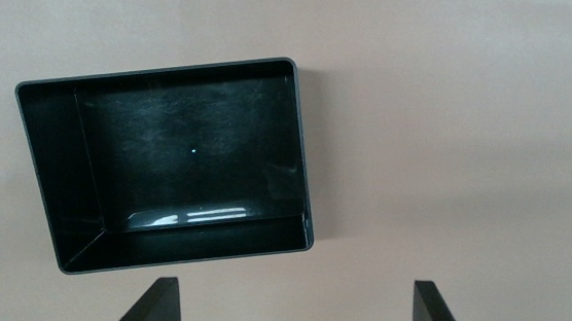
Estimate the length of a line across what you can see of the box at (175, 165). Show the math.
Actual size ≈ 33.2 cm
Opposite edges: (38, 179), (303, 153)
Size in the image = √((303 − 38)² + (179 − 153)²) = 266 px
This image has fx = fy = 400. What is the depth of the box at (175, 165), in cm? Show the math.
Distance = focal length × actual size ÷ size in the image = 400 × 33.2 ÷ 266 = 49.9 cm
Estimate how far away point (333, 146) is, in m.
0.575
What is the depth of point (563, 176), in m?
0.597
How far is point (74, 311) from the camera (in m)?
0.609
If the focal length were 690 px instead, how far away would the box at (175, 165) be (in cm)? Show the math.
Distance = focal length × actual size ÷ size in the image = 690 × 33.2 ÷ 266 = 86.1 cm
